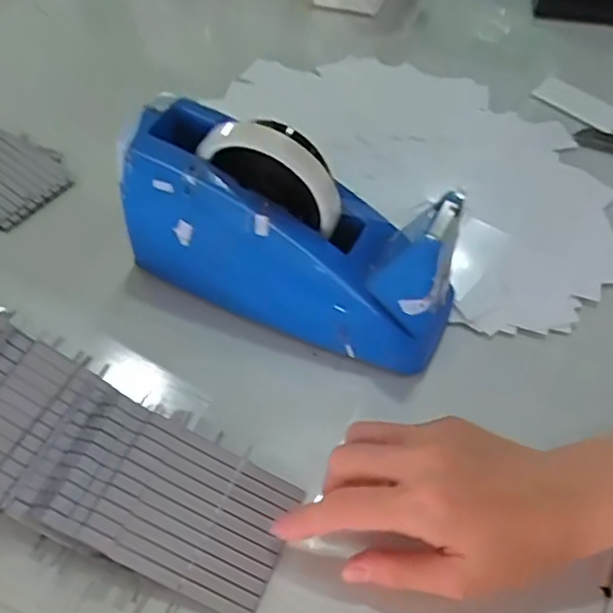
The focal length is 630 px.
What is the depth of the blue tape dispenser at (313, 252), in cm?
38.1
